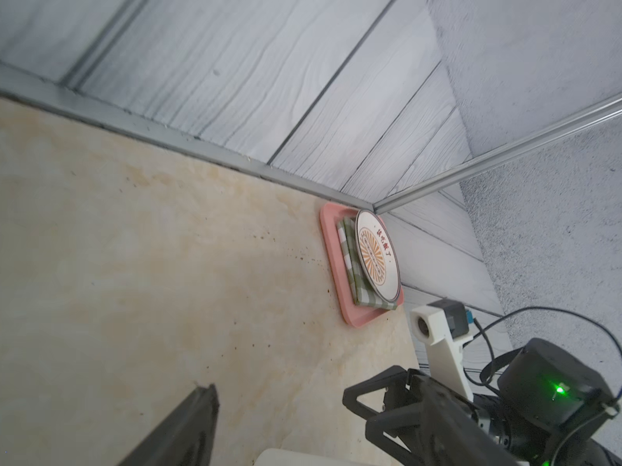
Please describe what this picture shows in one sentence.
A beige tabletop beside a white plank-patterned wall holds a pink tray with a folded checked cloth and a round patterned item, while a robotic arm with a black gripper is visible at the lower right.

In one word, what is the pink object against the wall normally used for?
Carrying

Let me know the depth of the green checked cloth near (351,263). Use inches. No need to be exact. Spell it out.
nineteen inches

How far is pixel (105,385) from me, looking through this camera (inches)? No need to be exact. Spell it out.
seven inches

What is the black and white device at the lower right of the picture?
A robotic arm with a gripper

